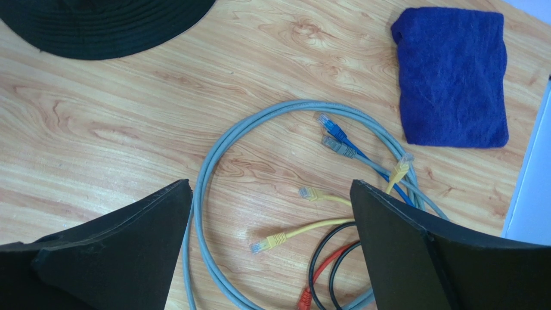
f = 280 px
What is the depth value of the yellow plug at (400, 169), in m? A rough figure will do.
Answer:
About 0.31 metres.
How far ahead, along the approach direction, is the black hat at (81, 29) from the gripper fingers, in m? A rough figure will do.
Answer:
About 0.19 metres.
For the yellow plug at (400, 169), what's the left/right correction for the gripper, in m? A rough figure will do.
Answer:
Right: 0.15 metres.
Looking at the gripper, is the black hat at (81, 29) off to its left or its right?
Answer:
Left.
